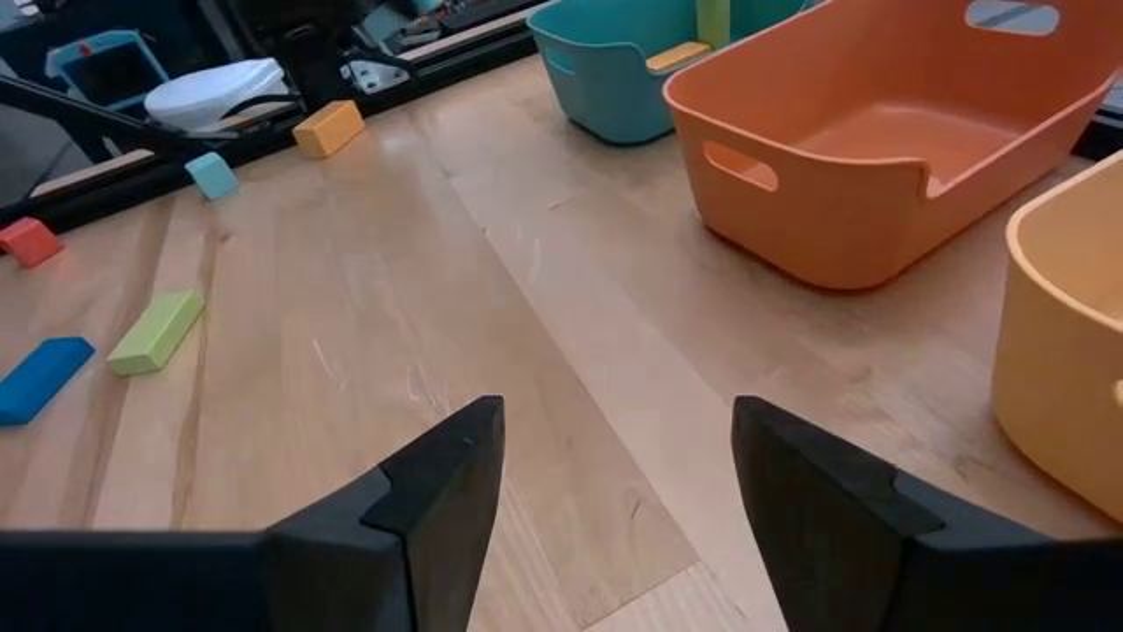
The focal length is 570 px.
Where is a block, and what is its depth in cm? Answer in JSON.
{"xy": [146, 348], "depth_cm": 34.0}
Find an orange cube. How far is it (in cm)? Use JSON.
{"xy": [28, 243], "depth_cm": 49.3}
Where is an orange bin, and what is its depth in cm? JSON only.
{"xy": [874, 120], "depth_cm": 37.1}
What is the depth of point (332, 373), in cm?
30.9
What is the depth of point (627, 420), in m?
0.245
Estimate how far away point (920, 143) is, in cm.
34.4
